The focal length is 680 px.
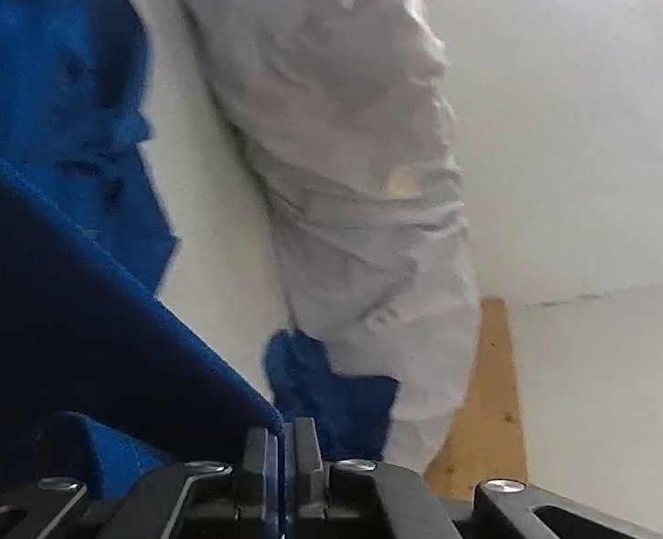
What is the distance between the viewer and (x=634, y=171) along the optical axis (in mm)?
1333

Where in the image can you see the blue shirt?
(3, 164)

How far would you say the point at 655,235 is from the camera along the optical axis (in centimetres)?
140.8

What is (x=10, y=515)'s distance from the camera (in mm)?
77

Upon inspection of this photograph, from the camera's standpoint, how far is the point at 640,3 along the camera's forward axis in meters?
1.144

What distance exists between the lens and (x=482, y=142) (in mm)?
1308
